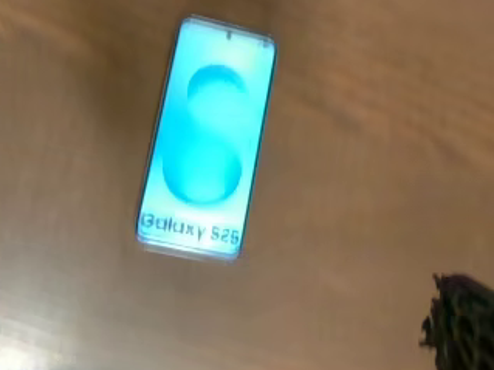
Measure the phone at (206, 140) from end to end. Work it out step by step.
Physical span ≈ 15.2 cm
Opposite edges: (185, 254), (229, 26)
Apparent span = sqrt((229 - 185)^2 + (254 - 26)^2) = 232 px
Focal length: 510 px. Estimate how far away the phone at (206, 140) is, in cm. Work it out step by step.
Distance from the camera = focal length * physical span / apparent span = 510 * 15.2 / 232 = 33.4 cm
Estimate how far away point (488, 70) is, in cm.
38.6
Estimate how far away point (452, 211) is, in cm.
36.4
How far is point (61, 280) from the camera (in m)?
0.304
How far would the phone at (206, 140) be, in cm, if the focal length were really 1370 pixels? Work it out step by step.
Distance from the camera = focal length * physical span / apparent span = 1370 * 15.2 / 232 = 89.8 cm
